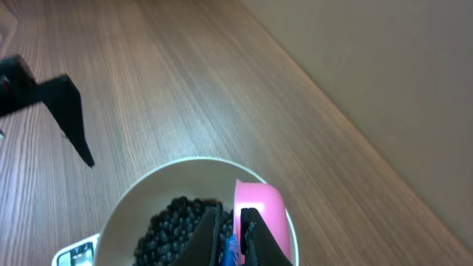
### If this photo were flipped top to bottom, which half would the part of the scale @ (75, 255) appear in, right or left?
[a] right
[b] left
[b] left

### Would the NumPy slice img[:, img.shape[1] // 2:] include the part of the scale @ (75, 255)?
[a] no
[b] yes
[a] no

